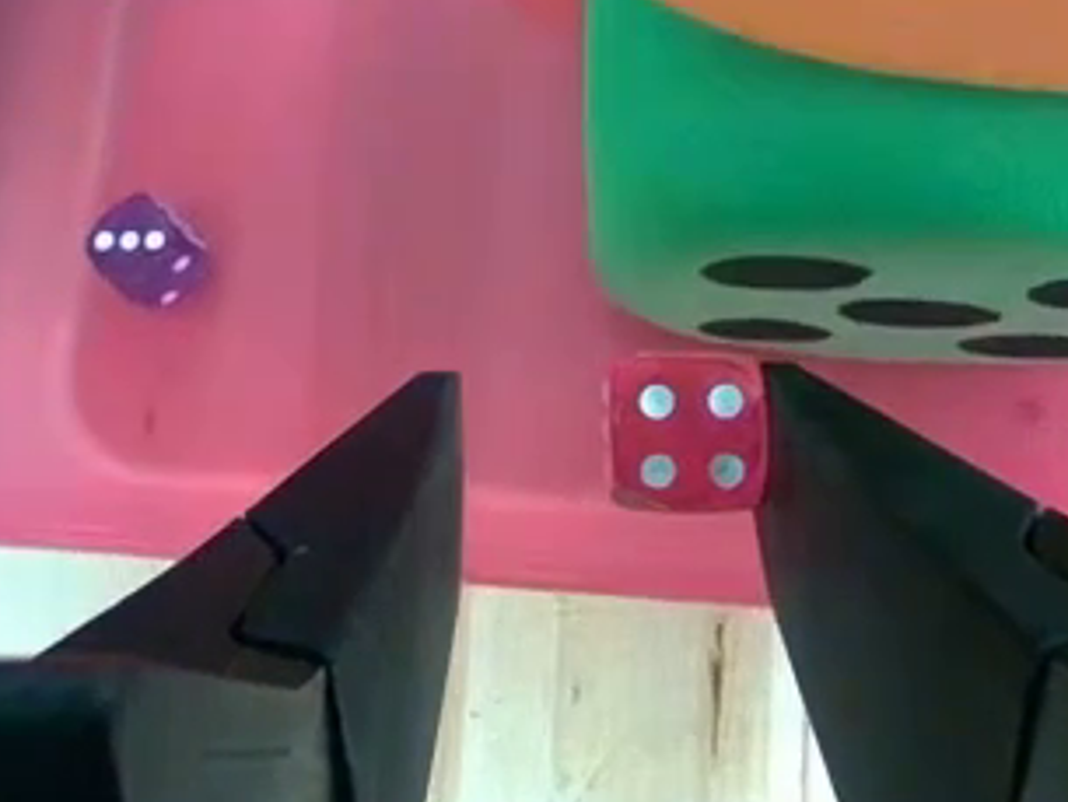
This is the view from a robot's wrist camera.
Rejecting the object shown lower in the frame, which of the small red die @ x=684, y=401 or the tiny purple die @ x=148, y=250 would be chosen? The tiny purple die.
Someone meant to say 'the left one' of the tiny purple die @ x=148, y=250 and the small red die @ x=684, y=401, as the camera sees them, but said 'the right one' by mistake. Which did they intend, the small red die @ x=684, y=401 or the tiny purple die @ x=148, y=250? The tiny purple die.
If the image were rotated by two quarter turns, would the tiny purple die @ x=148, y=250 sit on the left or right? Right.
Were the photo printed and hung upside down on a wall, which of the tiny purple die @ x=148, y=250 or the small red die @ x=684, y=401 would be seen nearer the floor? The tiny purple die.
